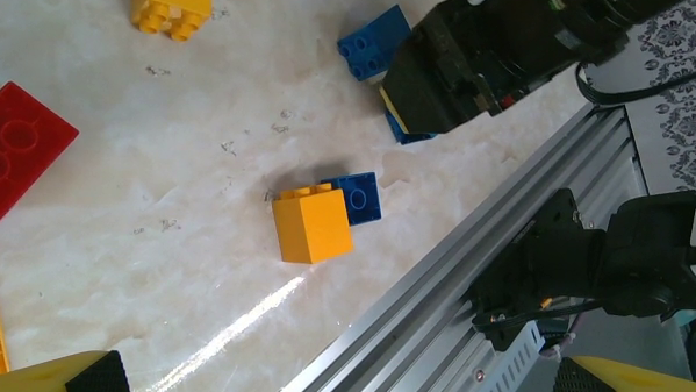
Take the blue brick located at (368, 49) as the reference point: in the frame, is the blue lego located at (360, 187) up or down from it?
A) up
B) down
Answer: B)
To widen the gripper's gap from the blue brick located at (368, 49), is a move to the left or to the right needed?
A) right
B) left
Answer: B)
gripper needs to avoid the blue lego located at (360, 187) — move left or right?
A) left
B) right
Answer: A)
